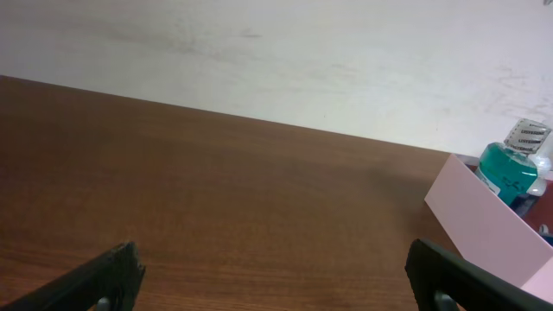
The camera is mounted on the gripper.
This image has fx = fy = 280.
Prompt: Which way to the container at pixel (484, 215) from the tool tip, left or right?
Response: right

Prompt: From where this photo was taken, how far away is the container at pixel (484, 215), in centimetres? Digits only.
Response: 35.0

